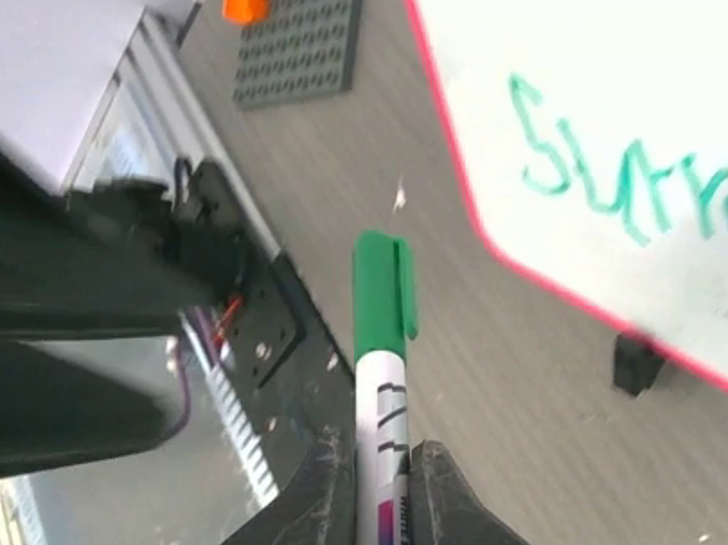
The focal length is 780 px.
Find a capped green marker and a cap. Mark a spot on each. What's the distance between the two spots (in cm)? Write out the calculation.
Capped green marker: at (381, 389), depth ≈ 14.8 cm
Cap: at (381, 277), depth ≈ 17.1 cm
Difference in the image plane ≈ 2.3 cm
Depth difference = 17.1 − 14.8 = 2.3 cm
Distance = √(difference in the image plane² + depth difference²) = √(2.3² + 2.3²) = 3.3 cm
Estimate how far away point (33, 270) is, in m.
0.150
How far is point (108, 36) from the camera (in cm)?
74.3
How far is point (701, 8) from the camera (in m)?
0.210
